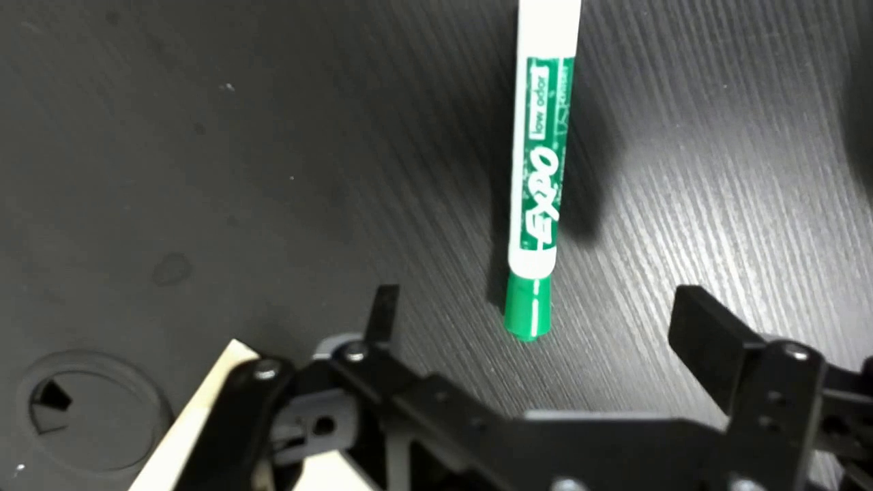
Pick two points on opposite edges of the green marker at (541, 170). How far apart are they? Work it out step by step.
Physical span ≈ 1.7 cm
Edges: (511, 169), (563, 171)
Span in pixels = √((563 - 511)² + (171 - 169)²) = 52 px
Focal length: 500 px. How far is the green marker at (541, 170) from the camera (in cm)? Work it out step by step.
Distance = focal length × physical span / span in pixels = 500 × 1.7 / 52 = 16.3 cm
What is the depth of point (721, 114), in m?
0.169
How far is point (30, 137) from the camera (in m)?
0.176
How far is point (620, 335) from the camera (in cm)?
20.1
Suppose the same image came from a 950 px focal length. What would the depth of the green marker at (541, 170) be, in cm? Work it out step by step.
Distance = focal length × physical span / span in pixels = 950 × 1.7 / 52 = 31.1 cm
